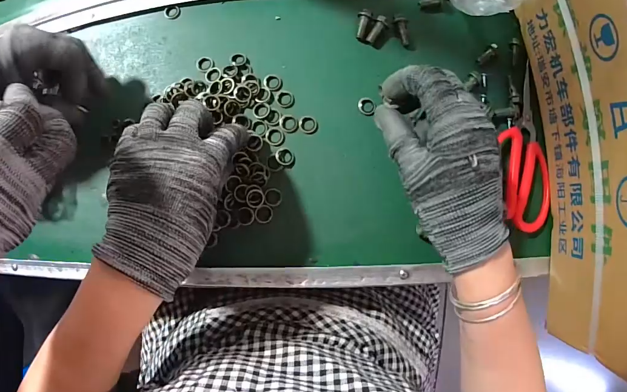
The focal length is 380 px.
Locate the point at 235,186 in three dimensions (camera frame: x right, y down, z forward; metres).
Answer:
(-0.064, -0.008, 0.304)

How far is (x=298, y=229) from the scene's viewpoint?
0.312 metres

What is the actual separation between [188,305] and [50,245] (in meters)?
0.172

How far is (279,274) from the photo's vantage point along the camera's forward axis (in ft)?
1.006

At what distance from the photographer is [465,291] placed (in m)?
0.240

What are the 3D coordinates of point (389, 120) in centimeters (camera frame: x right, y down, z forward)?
(5.6, -5.3, 26.1)

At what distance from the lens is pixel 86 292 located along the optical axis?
0.204 meters

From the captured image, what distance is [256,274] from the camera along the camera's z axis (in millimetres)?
305

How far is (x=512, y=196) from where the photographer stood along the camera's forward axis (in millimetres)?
306

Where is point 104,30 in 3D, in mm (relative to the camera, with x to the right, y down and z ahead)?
(-200, -176, 312)

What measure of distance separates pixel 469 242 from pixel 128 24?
0.352 m

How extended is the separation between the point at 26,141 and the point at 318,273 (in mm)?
238

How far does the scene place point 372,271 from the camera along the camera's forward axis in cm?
31.0

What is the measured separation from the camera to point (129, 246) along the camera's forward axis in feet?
0.674

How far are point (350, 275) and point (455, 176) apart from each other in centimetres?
13.2

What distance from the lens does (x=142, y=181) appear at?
0.214m
